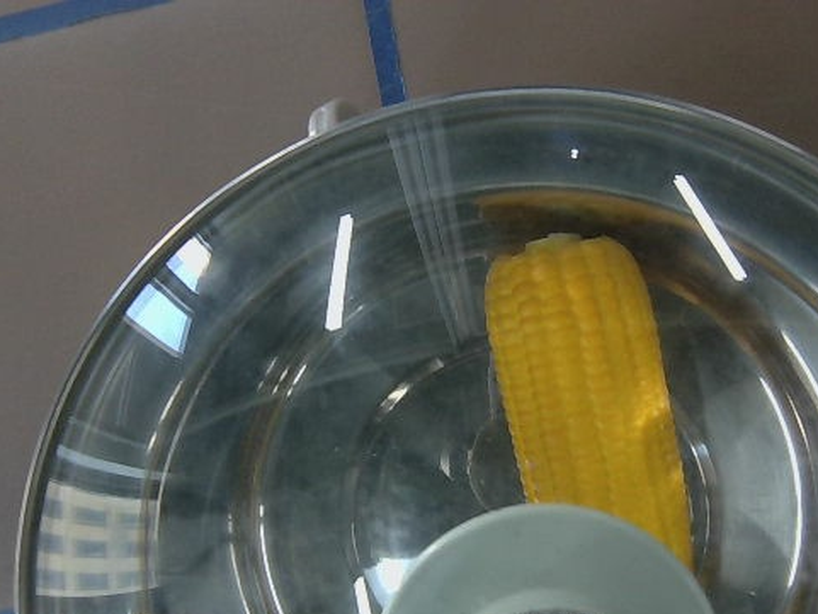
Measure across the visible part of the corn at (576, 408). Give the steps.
True size ≈ 4.7 cm
Edges: (509, 421), (666, 393)
Size in the image = √((666 − 509)² + (421 − 393)²) = 159 px
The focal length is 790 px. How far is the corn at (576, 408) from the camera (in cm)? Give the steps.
Distance = focal length × true size ÷ size in the image = 790 × 4.7 ÷ 159 = 23.4 cm
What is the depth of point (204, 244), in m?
0.198
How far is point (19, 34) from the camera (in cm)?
31.2
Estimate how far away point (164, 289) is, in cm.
19.9
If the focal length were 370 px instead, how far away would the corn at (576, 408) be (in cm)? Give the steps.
Distance = focal length × true size ÷ size in the image = 370 × 4.7 ÷ 159 = 10.9 cm
